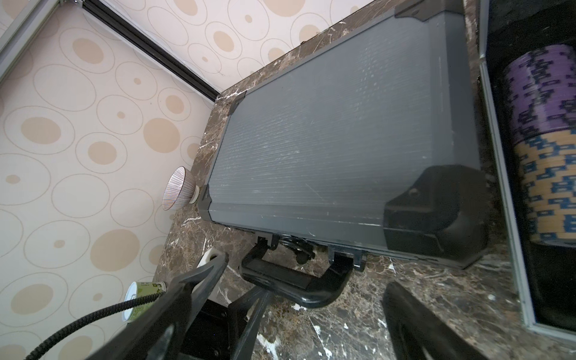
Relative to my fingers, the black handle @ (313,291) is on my right.
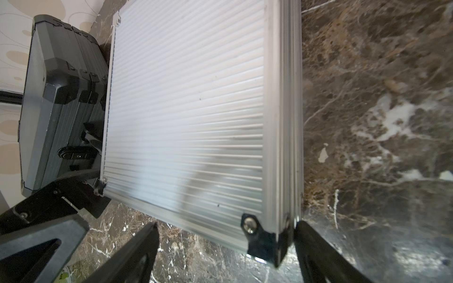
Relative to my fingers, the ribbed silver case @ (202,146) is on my left.
